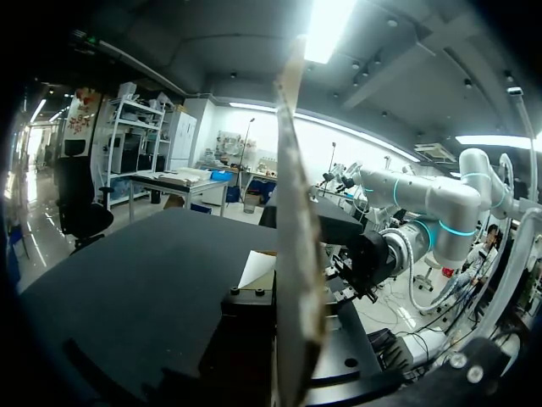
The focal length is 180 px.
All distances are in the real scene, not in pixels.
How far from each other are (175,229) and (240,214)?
288.4 centimetres

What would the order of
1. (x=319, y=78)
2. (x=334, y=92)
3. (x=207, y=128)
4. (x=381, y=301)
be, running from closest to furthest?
(x=381, y=301)
(x=319, y=78)
(x=334, y=92)
(x=207, y=128)

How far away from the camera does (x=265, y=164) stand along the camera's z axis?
14.805 ft

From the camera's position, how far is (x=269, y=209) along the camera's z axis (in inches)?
46.59

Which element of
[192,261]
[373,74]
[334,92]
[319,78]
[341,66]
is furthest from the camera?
[334,92]

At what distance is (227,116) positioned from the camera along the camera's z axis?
14.105ft

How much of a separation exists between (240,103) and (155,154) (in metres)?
2.48

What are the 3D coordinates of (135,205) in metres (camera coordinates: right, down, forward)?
(-2.490, -0.071, 2.340)

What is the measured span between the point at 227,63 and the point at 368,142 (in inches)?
167.19

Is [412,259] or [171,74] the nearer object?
[412,259]

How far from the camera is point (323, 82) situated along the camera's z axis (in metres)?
3.24

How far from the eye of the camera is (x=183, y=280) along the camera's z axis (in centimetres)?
32.0

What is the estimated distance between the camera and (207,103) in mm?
3658

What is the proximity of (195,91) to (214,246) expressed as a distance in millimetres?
4649

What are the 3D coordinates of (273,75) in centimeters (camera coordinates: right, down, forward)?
(-14.3, -316.8, 332.1)

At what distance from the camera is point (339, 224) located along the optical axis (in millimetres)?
1206

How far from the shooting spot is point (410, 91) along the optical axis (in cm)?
222.0

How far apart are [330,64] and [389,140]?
106.31 inches

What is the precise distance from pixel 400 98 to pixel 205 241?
173.29 inches

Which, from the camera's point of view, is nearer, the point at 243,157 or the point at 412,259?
the point at 412,259

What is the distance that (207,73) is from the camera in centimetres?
335.8

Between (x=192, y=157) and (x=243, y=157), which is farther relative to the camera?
(x=243, y=157)

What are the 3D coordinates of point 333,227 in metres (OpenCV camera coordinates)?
(0.380, 0.126, 1.212)
